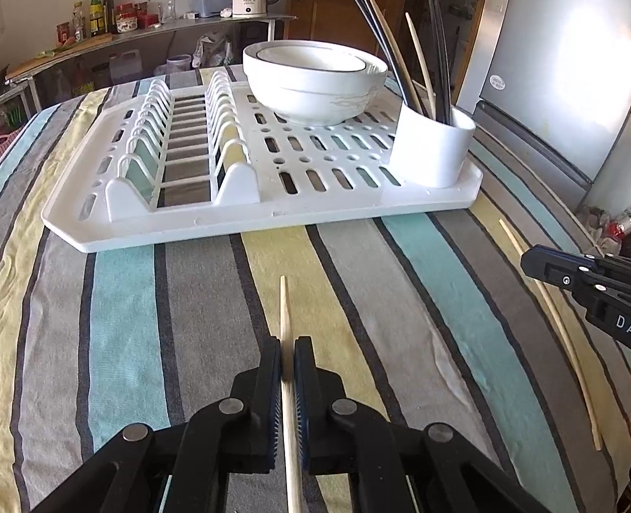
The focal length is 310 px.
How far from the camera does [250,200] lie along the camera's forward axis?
0.207 metres

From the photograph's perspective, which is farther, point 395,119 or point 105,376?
point 395,119

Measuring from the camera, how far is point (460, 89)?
2.448 metres

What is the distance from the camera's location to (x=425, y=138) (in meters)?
0.228

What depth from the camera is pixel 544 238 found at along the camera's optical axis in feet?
0.861

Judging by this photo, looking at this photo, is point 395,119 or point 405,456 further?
point 395,119

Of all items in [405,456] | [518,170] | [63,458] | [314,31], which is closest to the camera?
[405,456]

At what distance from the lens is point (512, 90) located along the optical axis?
745 mm

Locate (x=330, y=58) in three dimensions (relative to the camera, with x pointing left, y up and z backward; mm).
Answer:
(-23, 238, -318)

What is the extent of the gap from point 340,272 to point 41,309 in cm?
19.8

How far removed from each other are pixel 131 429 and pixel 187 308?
10.4 cm

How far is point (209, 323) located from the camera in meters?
0.157

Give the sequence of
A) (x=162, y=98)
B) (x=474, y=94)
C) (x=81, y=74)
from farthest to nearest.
(x=474, y=94)
(x=81, y=74)
(x=162, y=98)

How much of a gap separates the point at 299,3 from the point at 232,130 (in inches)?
54.92

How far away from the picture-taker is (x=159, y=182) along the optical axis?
0.218m

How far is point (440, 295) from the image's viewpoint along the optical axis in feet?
0.631

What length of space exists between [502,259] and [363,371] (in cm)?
16.2

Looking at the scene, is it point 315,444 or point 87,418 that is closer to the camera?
point 315,444

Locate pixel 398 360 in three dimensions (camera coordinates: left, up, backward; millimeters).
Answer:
(-46, -56, -159)

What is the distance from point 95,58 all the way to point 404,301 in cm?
161.0

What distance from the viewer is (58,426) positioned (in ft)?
0.325

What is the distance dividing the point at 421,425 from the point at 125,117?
424 millimetres

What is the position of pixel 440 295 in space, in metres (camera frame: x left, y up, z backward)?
(-0.083, -0.025, -0.192)
